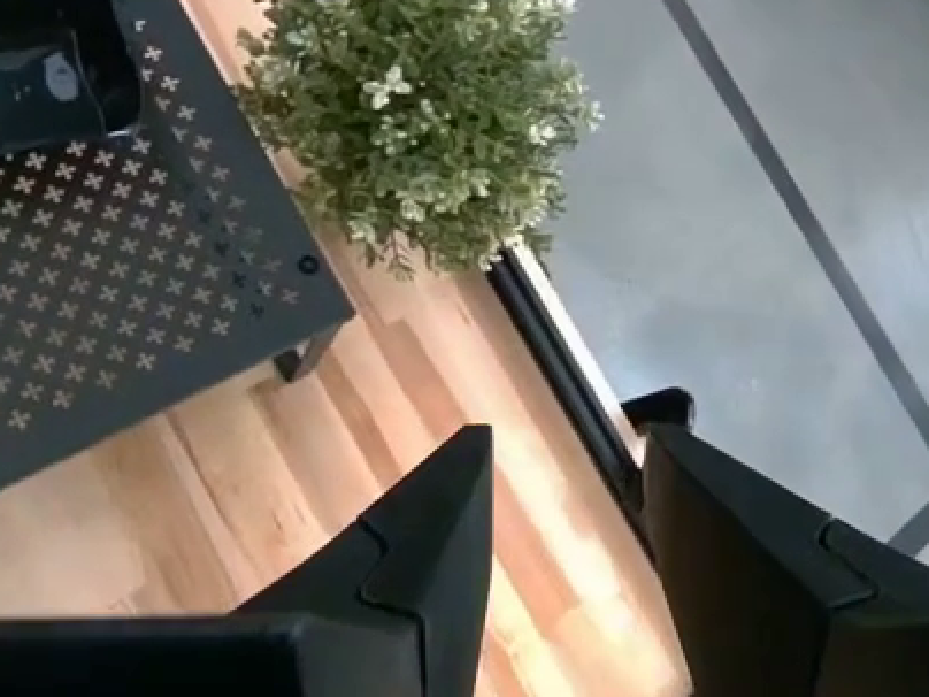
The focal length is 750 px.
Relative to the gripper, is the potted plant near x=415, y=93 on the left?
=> Yep.
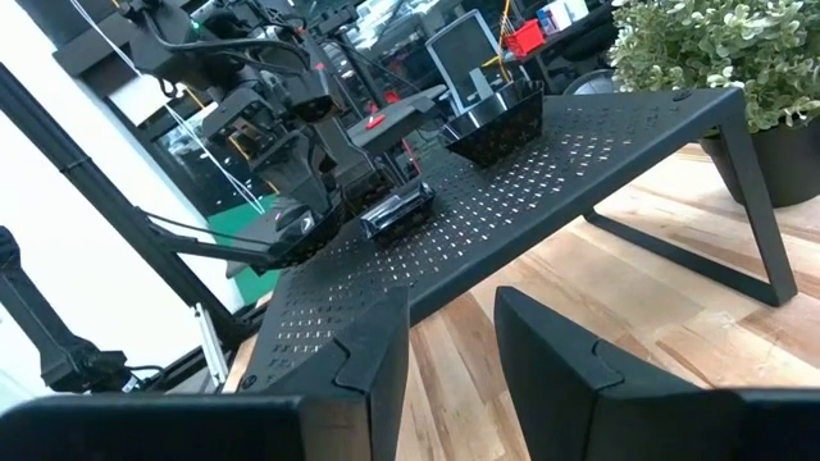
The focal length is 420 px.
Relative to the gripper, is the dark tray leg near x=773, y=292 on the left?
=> Nope.
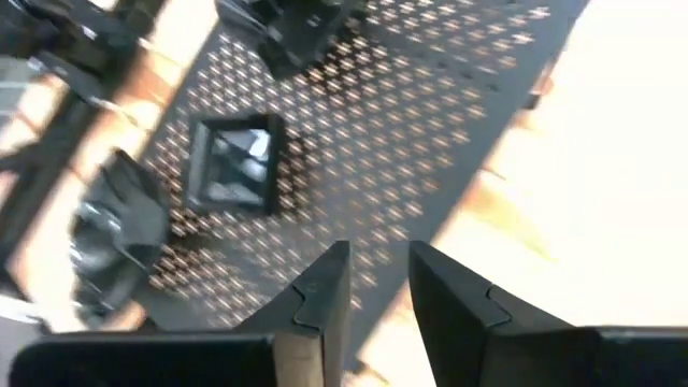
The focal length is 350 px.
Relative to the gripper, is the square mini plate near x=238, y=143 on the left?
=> Yep.
